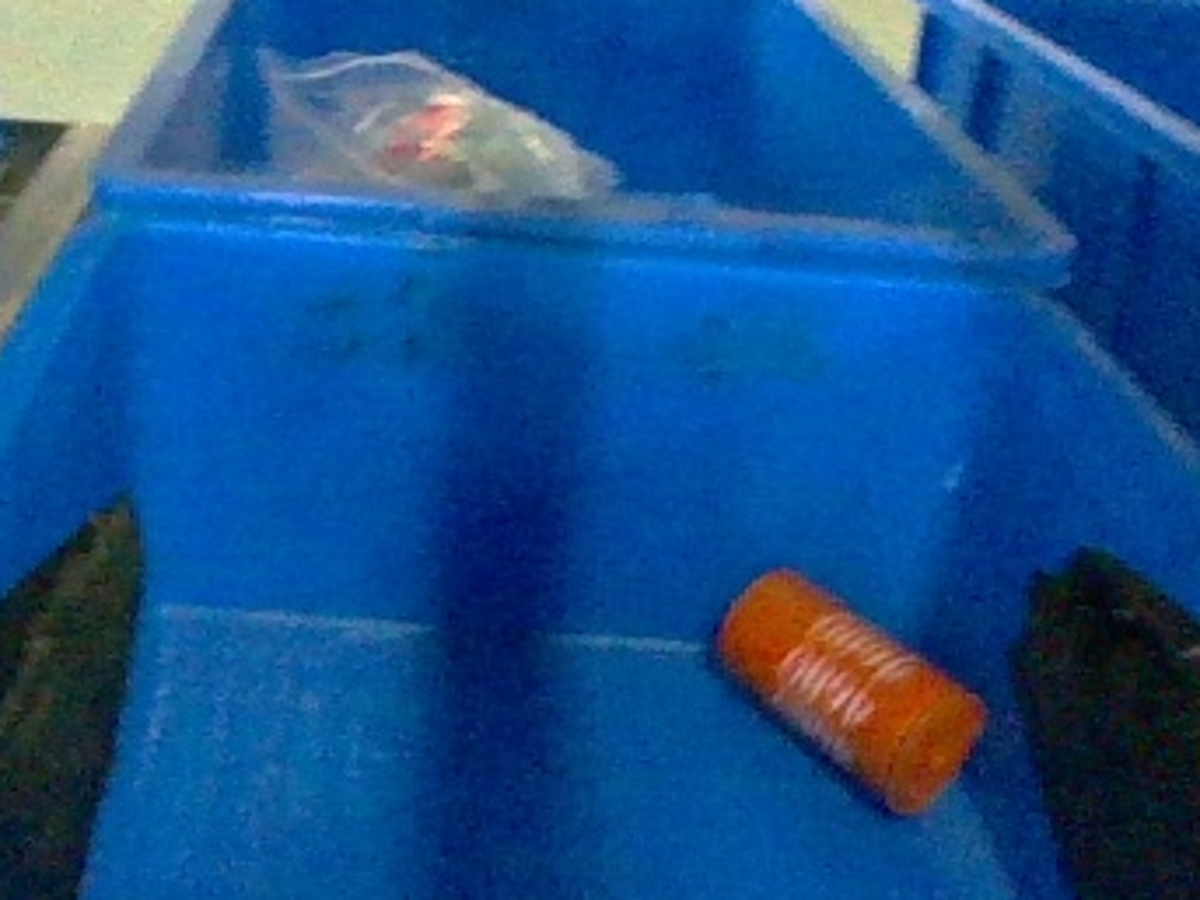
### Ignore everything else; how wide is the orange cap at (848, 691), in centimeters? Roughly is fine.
4 cm.

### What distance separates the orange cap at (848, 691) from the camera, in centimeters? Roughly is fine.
46 cm.

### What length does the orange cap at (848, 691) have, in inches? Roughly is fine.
4 in.

